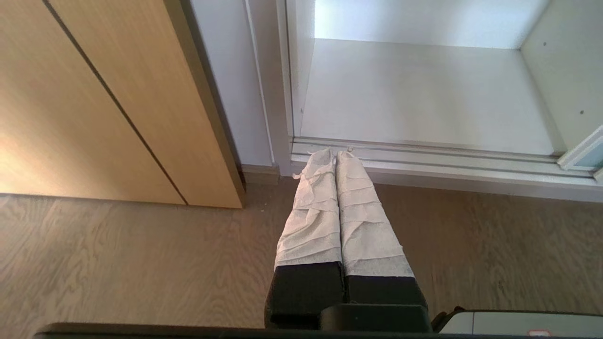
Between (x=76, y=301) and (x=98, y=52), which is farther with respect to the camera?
(x=76, y=301)

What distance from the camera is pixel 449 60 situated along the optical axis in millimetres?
1091

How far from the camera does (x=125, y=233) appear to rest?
821mm

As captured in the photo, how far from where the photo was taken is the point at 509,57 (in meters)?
1.096

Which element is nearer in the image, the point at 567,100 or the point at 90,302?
the point at 90,302

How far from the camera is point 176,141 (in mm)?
607

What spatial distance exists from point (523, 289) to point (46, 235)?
1227mm

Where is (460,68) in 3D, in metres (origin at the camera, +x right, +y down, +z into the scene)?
(0.552, -0.369, 1.068)

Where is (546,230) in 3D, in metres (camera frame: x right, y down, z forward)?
(0.648, 0.152, 0.809)

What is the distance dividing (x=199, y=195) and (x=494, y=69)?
3.475 ft

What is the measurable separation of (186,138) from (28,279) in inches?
23.04

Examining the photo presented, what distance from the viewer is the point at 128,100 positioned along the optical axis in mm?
521

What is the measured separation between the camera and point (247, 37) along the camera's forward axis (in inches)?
20.66

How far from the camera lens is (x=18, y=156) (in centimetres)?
70.4

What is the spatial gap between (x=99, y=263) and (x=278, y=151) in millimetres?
539

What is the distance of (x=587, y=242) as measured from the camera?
0.789m

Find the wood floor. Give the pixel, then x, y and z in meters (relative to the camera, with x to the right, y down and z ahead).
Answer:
(141, 254), at (-0.415, 0.209, 0.788)

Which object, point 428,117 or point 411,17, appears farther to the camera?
point 411,17
